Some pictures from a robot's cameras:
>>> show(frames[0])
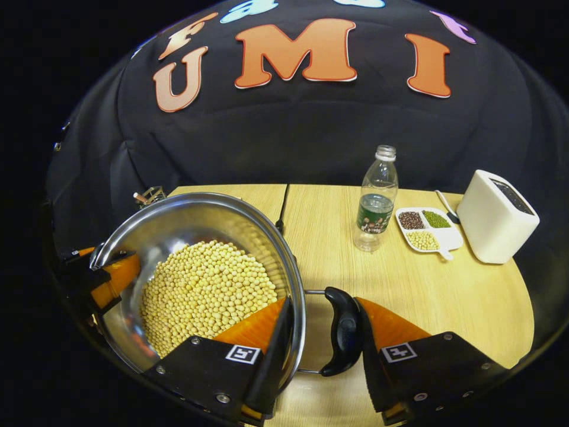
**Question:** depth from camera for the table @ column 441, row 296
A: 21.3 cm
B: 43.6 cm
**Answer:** A

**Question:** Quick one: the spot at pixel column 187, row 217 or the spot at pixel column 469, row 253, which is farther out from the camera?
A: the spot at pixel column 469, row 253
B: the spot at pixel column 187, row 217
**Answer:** A

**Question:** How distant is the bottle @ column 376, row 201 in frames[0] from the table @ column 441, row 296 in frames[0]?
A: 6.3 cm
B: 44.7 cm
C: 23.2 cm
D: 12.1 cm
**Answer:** C

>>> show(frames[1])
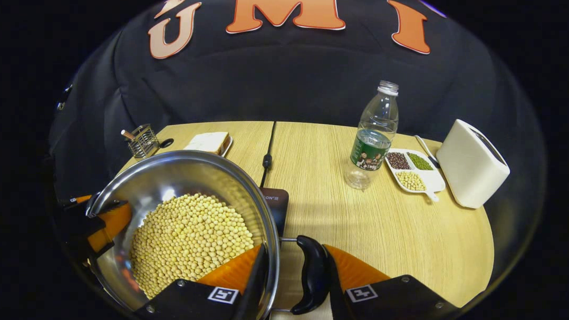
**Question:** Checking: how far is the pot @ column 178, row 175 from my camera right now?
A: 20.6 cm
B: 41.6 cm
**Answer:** A

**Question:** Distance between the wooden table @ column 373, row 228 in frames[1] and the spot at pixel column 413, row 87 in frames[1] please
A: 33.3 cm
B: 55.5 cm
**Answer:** B

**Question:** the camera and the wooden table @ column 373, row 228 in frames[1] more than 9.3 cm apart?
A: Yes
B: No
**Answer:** A

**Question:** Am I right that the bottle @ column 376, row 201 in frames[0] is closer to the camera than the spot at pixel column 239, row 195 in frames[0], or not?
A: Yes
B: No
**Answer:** A

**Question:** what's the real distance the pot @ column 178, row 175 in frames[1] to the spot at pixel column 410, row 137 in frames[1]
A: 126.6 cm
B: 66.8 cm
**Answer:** B

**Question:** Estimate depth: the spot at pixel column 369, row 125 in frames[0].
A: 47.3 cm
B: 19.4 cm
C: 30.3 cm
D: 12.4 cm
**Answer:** A

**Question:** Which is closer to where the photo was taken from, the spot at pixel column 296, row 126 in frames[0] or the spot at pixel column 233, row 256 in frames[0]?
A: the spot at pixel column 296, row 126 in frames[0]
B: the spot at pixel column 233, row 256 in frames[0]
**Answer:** B

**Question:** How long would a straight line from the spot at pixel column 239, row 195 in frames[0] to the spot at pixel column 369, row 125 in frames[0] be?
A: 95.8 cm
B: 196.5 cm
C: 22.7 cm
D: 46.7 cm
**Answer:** D

